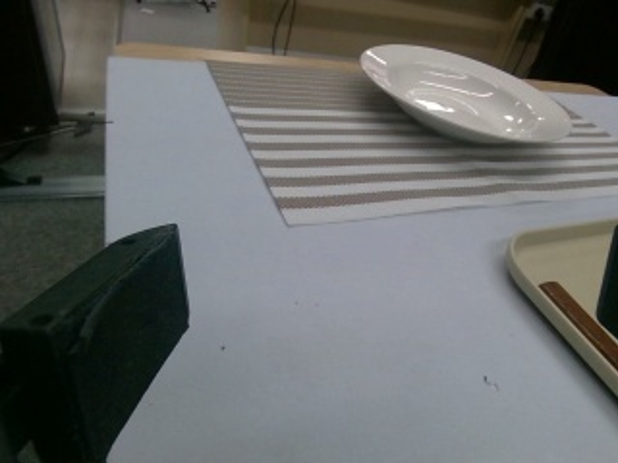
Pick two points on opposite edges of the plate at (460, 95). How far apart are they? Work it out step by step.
Actual size ≈ 19.9 cm
Edges: (359, 60), (564, 136)
Apparent size = √((564 - 359)² + (136 - 60)²) = 219 px
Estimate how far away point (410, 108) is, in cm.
35.8
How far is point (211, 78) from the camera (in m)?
0.379
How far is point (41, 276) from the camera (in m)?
0.997
